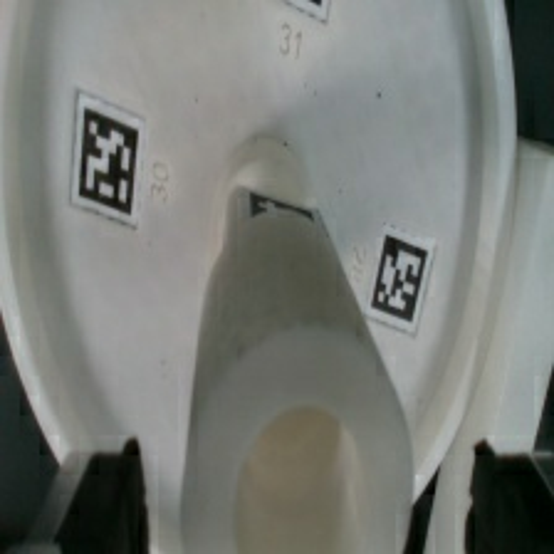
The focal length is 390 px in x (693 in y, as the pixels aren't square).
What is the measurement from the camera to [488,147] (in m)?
0.156

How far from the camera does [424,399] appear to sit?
0.183m

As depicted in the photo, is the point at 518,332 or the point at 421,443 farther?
the point at 421,443

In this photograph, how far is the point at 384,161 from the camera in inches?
6.34

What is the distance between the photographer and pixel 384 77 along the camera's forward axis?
15.5 cm

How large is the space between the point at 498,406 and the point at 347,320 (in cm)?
12.5

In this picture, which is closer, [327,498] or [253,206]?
[327,498]

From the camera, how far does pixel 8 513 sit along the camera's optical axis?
187mm

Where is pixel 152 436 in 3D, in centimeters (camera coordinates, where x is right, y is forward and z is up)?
(-5.9, 18.0, -4.2)

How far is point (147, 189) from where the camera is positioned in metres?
0.157

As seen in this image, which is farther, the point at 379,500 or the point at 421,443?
the point at 421,443

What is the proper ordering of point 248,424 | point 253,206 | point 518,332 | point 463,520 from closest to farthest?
point 248,424 < point 253,206 < point 518,332 < point 463,520

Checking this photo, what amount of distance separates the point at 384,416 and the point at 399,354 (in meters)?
0.118

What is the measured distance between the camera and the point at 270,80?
6.01 inches

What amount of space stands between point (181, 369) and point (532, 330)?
0.145 m

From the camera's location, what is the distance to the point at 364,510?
0.239ft

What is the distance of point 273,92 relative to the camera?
0.154 metres

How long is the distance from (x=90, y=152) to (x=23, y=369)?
0.055 meters

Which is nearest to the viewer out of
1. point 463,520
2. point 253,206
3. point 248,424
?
point 248,424

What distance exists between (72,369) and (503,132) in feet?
0.601

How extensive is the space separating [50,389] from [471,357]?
0.582 feet

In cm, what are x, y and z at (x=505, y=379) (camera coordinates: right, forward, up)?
(9.1, 15.9, -2.4)

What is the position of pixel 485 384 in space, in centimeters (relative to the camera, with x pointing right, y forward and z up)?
(8.7, 16.7, -2.7)
